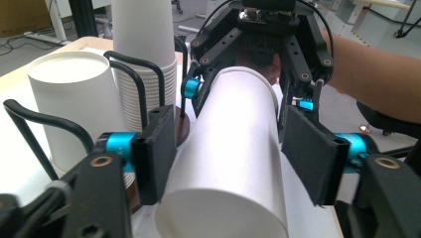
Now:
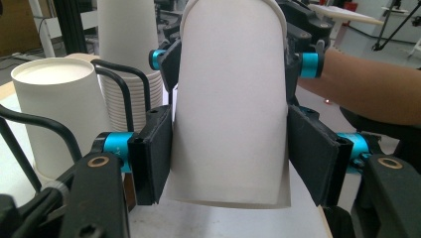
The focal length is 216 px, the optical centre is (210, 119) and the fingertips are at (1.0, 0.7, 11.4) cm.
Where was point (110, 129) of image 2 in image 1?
[123, 122]
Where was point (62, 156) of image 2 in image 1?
[76, 152]
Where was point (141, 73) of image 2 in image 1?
[156, 67]
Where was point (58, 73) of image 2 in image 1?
[72, 69]
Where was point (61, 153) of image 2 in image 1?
[75, 149]
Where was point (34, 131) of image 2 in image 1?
[50, 130]
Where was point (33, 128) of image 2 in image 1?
[49, 127]
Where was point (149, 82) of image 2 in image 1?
[164, 75]
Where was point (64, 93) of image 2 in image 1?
[78, 91]
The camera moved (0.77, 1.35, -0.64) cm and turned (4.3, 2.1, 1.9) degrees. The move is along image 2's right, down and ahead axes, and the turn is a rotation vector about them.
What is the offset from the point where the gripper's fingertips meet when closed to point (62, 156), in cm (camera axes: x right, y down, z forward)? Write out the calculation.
In image 1: (76, 152)
Lens distortion: small
With the camera's turn undone = (76, 152) rotated by (-4.3, -2.1, -1.9) degrees = (64, 175)
Shift in y = 175 - 156 = 19 px
Pixels from centre = 175 - 119 = 56 px
Depth = (focal length * move down - pixels from centre * move ahead) / shift = (216 * 1.35 - 56 * (-0.64)) / 19 = (291.6 - (-35.84)) / 19 = 327.44 / 19 = 17.2 cm
Right of the camera = (x - centre x) * depth / focal length = (62 - 210) * 17.2 / 216 = -11.8 cm
Down from the camera = (y - centre y) * depth / focal length = (156 - 119) * 17.2 / 216 = 2.9 cm
Offset = (right, down, depth) - fingertips = (-11.8, 2.9, 17.2) - (1.0, 0.7, 11.4) = (-12.8, 2.2, 5.8) cm
Between the fingers? no
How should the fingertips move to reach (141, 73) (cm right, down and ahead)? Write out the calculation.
In image 1: (156, 67)
Lens distortion: small
With the camera's turn undone = (156, 67) rotated by (-4.3, -2.1, -1.9) degrees = (147, 85)
Shift in y = 85 - 73 = 12 px
Pixels from centre = 85 - 119 = -34 px
Depth = (focal length * move down - pixels from centre * move ahead) / shift = (216 * 1.35 - (-34) * (-0.64)) / 12 = (291.6 - 21.76) / 12 = 269.84 / 12 = 22.5 cm
Right of the camera = (x - centre x) * depth / focal length = (141 - 210) * 22.5 / 216 = -7.2 cm
Down from the camera = (y - centre y) * depth / focal length = (73 - 119) * 22.5 / 216 = -4.8 cm
Offset = (right, down, depth) - fingertips = (-7.2, -4.8, 22.5) - (1.0, 0.7, 11.4) = (-8.2, -5.5, 11.1) cm
Between the fingers? no
